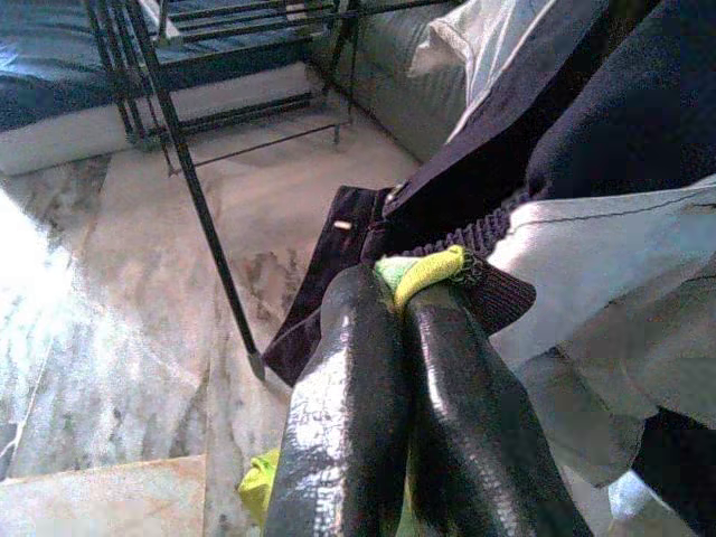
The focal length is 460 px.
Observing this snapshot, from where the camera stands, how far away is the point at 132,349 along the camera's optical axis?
0.844 meters

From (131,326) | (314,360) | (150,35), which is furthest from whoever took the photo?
(131,326)

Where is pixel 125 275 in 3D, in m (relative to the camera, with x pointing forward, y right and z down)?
(0.949, -0.497, 0.023)

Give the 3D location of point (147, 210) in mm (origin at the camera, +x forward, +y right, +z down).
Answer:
(1074, -512, -128)

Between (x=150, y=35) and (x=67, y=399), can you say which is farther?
(x=67, y=399)

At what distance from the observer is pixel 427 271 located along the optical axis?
0.081 m

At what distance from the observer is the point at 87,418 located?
0.755m

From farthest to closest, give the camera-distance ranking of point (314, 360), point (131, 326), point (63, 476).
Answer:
point (131, 326), point (63, 476), point (314, 360)

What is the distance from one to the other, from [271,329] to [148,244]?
0.361 meters

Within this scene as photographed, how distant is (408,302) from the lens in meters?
0.078

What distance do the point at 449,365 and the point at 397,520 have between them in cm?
2.1

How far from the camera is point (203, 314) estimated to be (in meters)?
0.905

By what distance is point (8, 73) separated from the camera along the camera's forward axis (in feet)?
3.285

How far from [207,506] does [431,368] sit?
0.757m

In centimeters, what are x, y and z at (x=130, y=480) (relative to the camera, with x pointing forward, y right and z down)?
(70.1, -36.2, 33.5)

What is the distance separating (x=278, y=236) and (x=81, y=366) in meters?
0.468

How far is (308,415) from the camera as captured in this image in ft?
0.191

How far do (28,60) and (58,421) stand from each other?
0.827 m

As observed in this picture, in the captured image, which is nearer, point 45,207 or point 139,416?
point 139,416

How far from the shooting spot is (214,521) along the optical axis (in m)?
0.672

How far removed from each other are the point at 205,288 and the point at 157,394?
0.239 m

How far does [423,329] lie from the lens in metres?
0.069

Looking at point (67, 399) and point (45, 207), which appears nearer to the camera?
point (67, 399)
